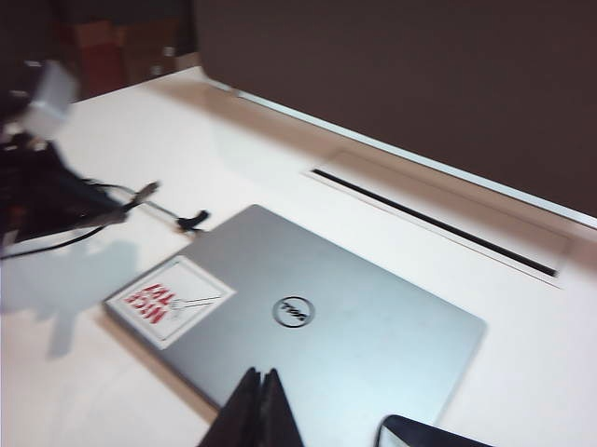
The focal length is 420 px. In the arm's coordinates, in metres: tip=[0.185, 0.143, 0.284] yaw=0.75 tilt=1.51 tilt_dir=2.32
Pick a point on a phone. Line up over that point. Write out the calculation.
Phone: at (429, 432)
Going straight down, the gripper lands: below the picture
Error right in the picture ≈ 0.121 m
Error up in the picture ≈ 0.121 m
Picture right, in the arm's axes = (cos(yaw), sin(yaw)) = (cos(0.75), sin(0.75)) = (0.732, 0.682)
Picture up, in the arm's axes = (-sin(yaw), cos(yaw)) = (-0.682, 0.732)
Move = error right · picture right + error up · picture up = 0.121 · (0.732, 0.682) + 0.121 · (-0.682, 0.732) = (0.006, 0.171) m
Goal = tip + move = (0.185, 0.143) + (0.006, 0.171) = (0.191, 0.314) m
Length of the move = √(0.006² + 0.171²) = 0.171 m
Lined up to begin with (within 0.02 m)? 0.171 ≥ 0.02, so no
